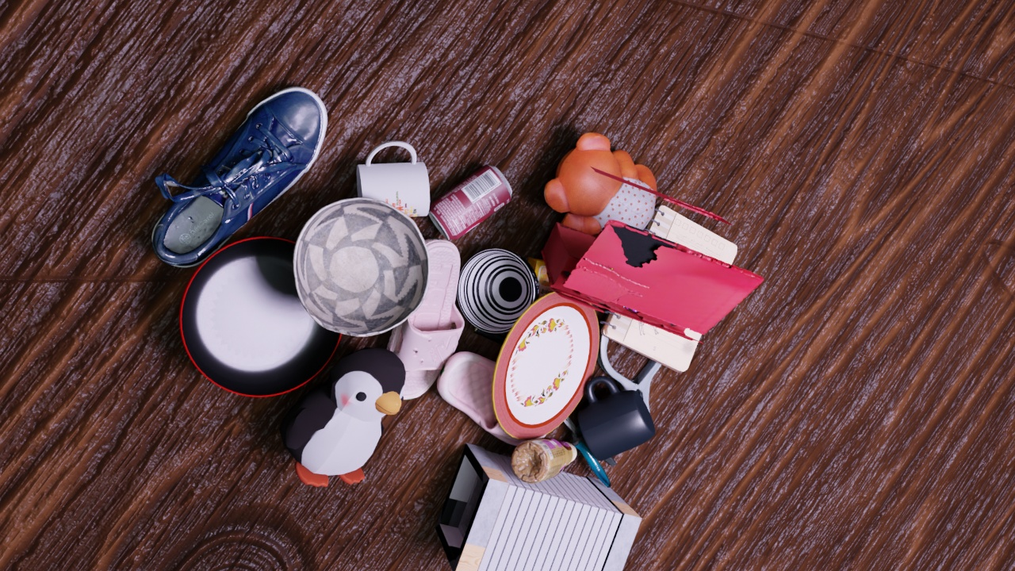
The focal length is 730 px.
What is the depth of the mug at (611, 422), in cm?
112.1
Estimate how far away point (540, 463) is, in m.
1.054
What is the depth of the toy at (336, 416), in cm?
98.6
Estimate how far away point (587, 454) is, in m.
1.142
